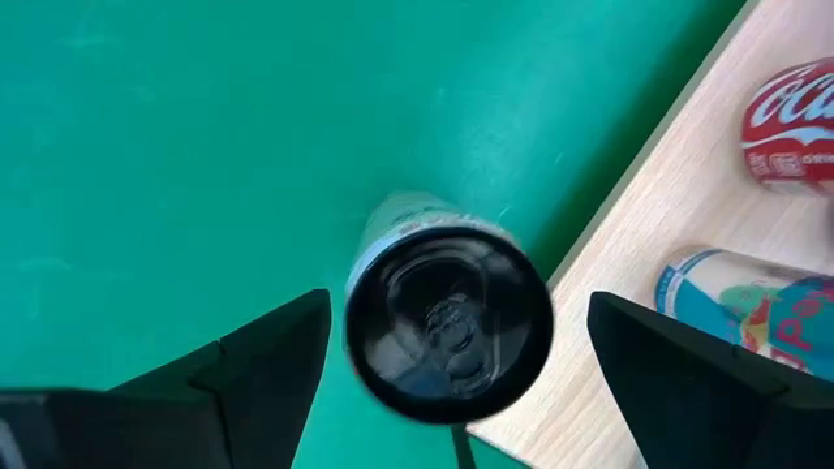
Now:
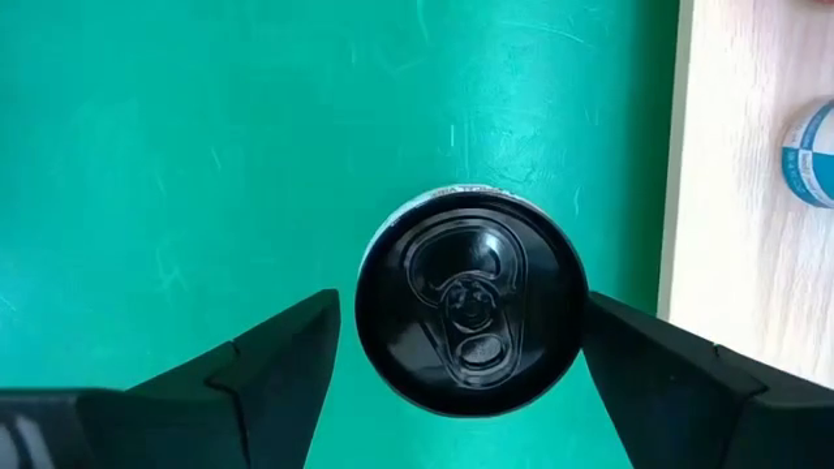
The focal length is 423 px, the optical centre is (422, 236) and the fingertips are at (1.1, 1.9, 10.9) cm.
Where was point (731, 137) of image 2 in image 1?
[640, 234]
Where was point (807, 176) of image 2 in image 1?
[670, 294]
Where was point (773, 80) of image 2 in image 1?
[690, 213]
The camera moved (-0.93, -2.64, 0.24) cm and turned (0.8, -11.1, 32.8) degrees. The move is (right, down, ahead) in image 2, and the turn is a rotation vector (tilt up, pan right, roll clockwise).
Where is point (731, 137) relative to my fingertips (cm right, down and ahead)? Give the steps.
In image 1: (640, 234)
Lens distortion: small
Without the rotation = (640, 234) rotated by (-0.8, 11.1, -32.8) degrees = (711, 83)
Disparity in y = 83 - 137 = -54 px
Pixels from centre = 83 - 236 = -153 px
Depth = (focal length * move down - pixels from centre * move ahead) / disparity = (423 * (-2.64) - (-153) * 0.24) / (-54) = (-1116.72 - (-36.72)) / (-54) = -1080 / (-54) = 20.0 cm
Right of the camera ≈ 14.9 cm
Down from the camera ≈ -4.8 cm
From the fingertips = (right, down, depth) - fingertips = (14.9, -4.8, 20.0) - (1.1, 1.9, 10.9) = (13.8, -6.7, 9.1) cm
Between the fingers? no
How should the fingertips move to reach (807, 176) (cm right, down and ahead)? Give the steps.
In image 1: (670, 294)
Lens distortion: small
Without the rotation = (670, 294) rotated by (-0.8, 11.1, -32.8) degrees = (784, 118)
Disparity in y = 118 - 176 = -58 px
Pixels from centre = 118 - 236 = -118 px
Depth = (focal length * move down - pixels from centre * move ahead) / disparity = (423 * (-2.64) - (-118) * 0.24) / (-58) = (-1116.72 - (-28.32)) / (-58) = -1088.4 / (-58) = 18.8 cm
Right of the camera ≈ 17.4 cm
Down from the camera ≈ -2.7 cm
From the fingertips = (right, down, depth) - fingertips = (17.4, -2.7, 18.8) - (1.1, 1.9, 10.9) = (16.3, -4.6, 7.9) cm
Between the fingers? no
